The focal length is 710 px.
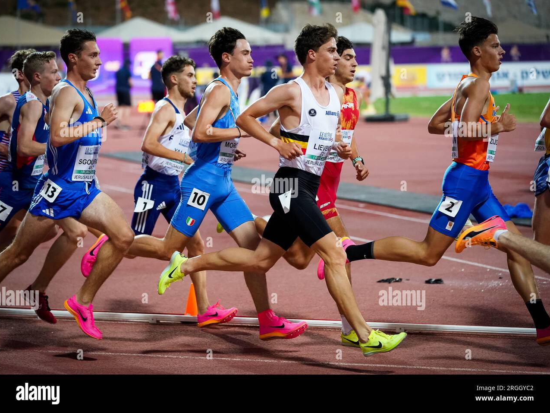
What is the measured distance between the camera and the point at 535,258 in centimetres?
516

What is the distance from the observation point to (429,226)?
5.55 metres

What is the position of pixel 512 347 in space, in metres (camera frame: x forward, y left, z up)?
(5.60, -1.86, -1.10)

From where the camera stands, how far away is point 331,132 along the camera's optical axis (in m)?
5.42

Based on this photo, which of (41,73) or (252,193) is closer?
(41,73)

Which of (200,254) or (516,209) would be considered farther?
(516,209)

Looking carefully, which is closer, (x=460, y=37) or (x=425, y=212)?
(x=460, y=37)

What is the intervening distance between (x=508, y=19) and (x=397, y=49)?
7.37 metres

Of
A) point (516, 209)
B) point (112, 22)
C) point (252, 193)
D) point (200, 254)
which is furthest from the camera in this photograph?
point (112, 22)

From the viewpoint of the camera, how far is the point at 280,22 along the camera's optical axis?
192 feet

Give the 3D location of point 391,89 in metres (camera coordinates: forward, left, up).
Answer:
(37.13, -6.06, 6.09)

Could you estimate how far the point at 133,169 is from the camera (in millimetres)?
17718

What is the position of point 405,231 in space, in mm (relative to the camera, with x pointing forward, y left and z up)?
(10336, -1893, -365)

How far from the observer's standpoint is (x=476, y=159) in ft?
18.1

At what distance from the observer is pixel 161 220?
38.5 ft

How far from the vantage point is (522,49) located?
36004 mm

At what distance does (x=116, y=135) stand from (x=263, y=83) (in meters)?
5.93

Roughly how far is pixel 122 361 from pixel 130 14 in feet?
191

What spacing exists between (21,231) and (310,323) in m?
2.56

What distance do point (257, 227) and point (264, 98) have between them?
1225mm

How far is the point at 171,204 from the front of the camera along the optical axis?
6.94 m

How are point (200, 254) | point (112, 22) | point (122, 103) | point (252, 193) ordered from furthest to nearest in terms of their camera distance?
1. point (112, 22)
2. point (122, 103)
3. point (252, 193)
4. point (200, 254)

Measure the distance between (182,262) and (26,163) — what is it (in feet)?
7.34
